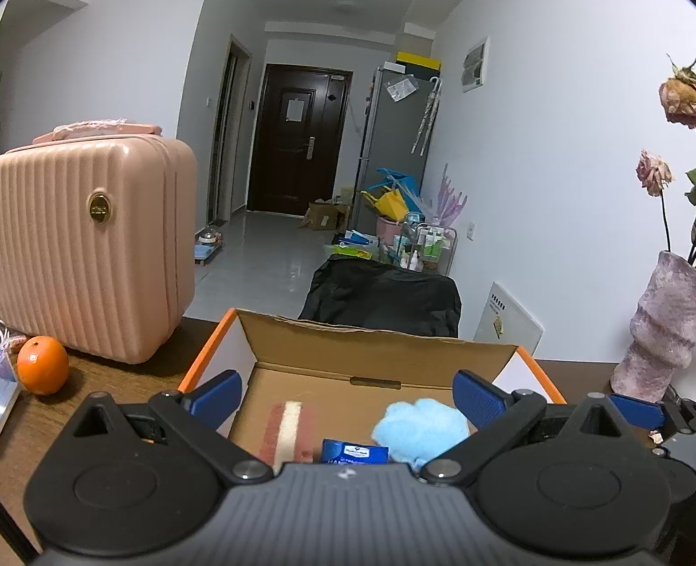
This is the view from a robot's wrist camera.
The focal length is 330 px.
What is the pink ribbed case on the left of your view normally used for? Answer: Carrying belongings when travelling.
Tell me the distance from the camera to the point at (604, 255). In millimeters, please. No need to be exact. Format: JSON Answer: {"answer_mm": 725}
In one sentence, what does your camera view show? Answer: It shows my two black gripper fingers with blue pads in front of an open box on a table, with a room and hallway behind it.
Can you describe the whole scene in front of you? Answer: I'm looking across a wooden table in a home, with an open cardboard box holding a small blue pack, a fluffy light blue item and a red and white striped item. A pink suitcase and an orange sit to the left, and a vase of dried-looking flowers stands to the right. Behind the table are a black-covered chair back, a cluttered storage area, a grey fridge and a dark door at the end of a tiled hallway.
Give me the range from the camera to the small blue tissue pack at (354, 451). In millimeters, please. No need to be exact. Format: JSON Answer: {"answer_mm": 235}
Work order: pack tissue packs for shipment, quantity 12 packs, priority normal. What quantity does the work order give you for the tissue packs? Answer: The work order gives a quantity of 12 packs.
